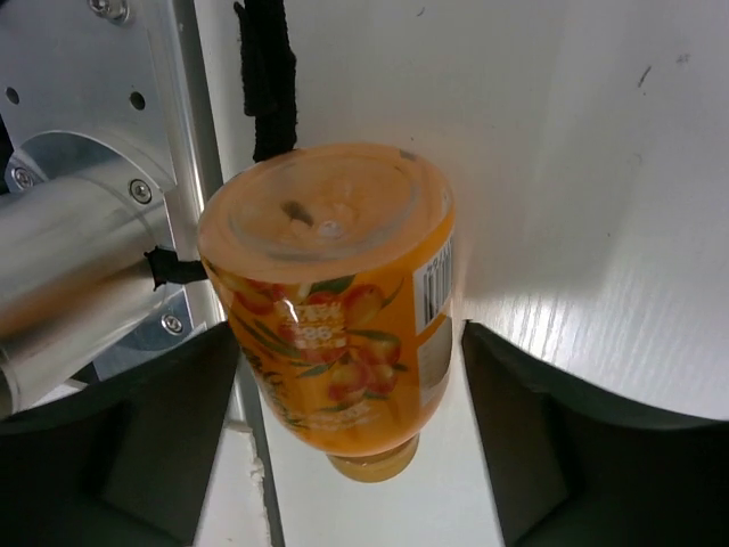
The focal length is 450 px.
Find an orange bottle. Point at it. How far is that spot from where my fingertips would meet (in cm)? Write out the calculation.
Where the fingertips would meet: at (348, 329), depth ≈ 14.9 cm
Orange bottle: at (343, 309), depth ≈ 9.2 cm
Ahead = object depth − fingertip depth = 9.2 − 14.9 = -5.7 cm
Right of the fingertips ≈ 0.1 cm
Down from the fingertips ≈ -1.1 cm
Straight-line distance = √(ahead² + right² + down²) = √((-5.7)² + 0.1² + (-1.1)²) = 5.8 cm
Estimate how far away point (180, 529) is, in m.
0.10
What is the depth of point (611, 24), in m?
0.11
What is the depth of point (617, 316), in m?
0.14
